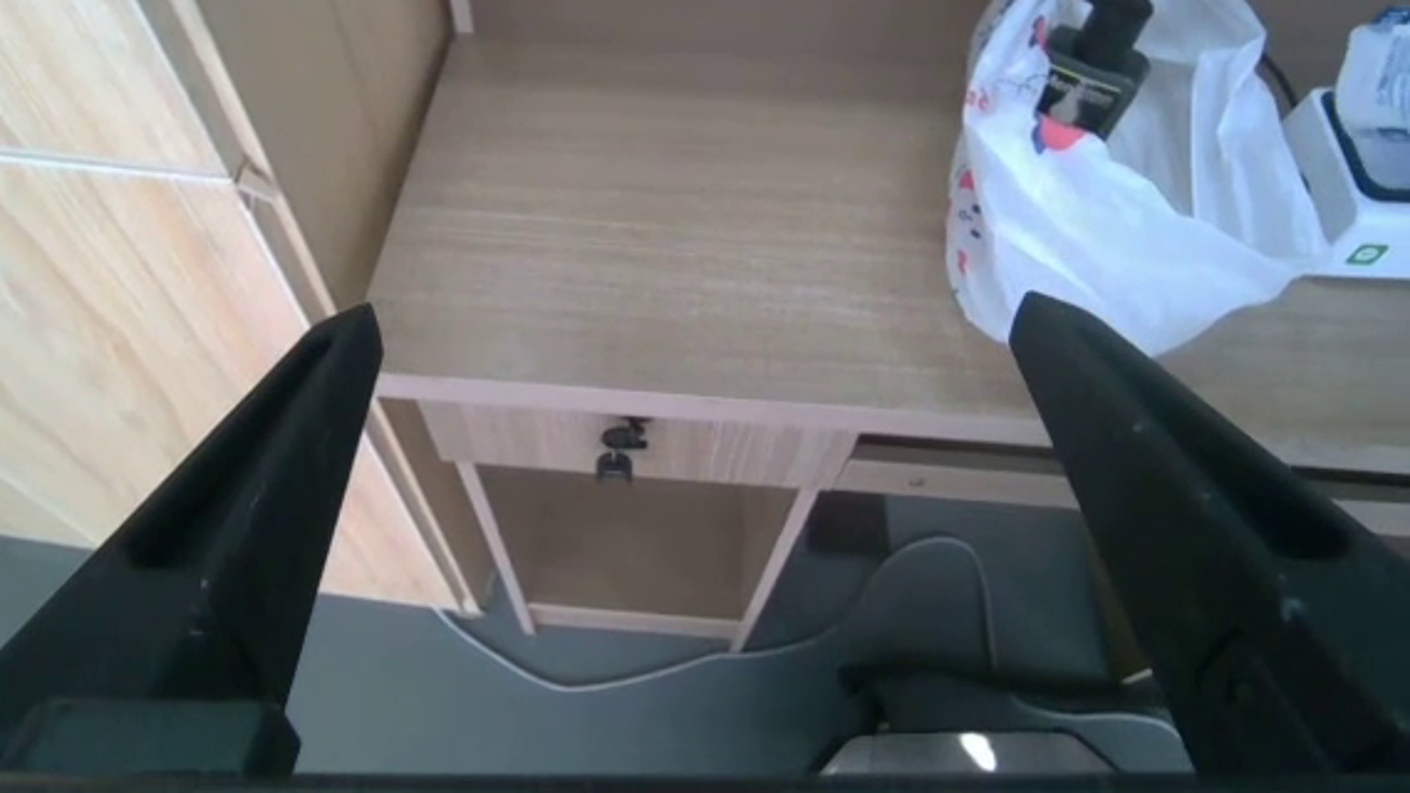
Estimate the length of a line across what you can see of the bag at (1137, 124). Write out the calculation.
Actual span ≈ 21.3 cm
Edge pixels: (952, 179), (1265, 87)
Apparent span = √((1265 - 952)² + (179 - 87)²) = 326 px
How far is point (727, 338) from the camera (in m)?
0.502
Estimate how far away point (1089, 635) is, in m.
1.103
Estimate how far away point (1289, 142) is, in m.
0.547
